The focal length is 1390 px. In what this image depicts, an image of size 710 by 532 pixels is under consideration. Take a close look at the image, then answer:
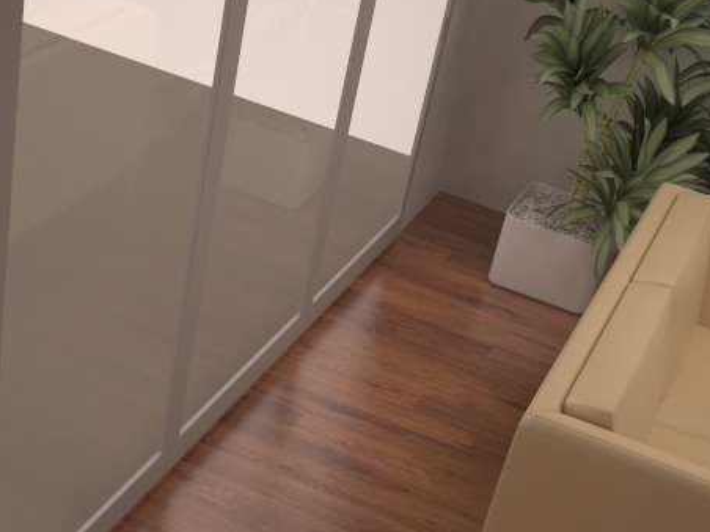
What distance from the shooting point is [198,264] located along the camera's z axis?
380cm

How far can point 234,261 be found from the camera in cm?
409

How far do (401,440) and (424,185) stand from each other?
5.82 ft

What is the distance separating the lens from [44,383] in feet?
10.3

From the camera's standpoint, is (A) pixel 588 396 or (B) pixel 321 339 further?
(B) pixel 321 339

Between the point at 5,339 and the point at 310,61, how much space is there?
1552 mm

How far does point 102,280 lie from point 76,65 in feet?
2.06

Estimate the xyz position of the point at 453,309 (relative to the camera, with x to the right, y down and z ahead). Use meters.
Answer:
(0.38, 0.17, 5.44)

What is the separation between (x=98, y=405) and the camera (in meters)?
3.49

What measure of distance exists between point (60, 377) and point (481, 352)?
2.29 m

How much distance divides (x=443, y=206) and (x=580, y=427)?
299 cm

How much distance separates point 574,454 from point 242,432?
4.62 ft

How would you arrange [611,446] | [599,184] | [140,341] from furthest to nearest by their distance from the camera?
[599,184]
[140,341]
[611,446]

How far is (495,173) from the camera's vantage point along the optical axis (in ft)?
20.6

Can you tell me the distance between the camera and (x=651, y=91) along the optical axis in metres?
5.48

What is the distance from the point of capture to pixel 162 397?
391 centimetres

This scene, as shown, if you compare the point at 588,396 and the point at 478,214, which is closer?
the point at 588,396

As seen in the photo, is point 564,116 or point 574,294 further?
point 564,116

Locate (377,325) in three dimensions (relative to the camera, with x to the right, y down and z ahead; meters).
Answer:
(0.09, 0.23, 5.21)

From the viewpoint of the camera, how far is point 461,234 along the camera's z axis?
19.8 ft

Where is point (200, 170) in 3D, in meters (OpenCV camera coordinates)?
(-0.40, -0.24, 3.61)

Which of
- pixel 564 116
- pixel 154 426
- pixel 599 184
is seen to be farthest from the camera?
pixel 564 116

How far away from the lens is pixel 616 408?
3406mm
